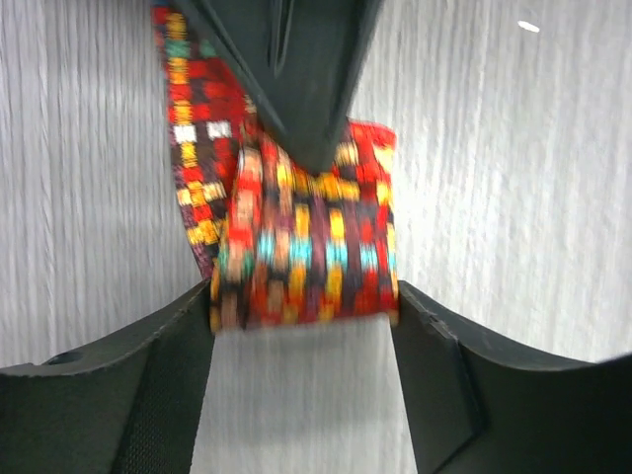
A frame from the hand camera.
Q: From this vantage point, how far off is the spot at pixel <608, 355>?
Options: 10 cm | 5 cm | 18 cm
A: 18 cm
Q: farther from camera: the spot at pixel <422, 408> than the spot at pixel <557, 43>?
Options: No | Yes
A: No
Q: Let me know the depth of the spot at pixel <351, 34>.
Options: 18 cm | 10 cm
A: 10 cm
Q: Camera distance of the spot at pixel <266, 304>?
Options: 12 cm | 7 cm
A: 12 cm
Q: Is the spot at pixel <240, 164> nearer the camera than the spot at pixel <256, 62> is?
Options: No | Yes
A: No
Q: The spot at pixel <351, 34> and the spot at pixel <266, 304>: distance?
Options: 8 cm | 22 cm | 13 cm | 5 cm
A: 8 cm
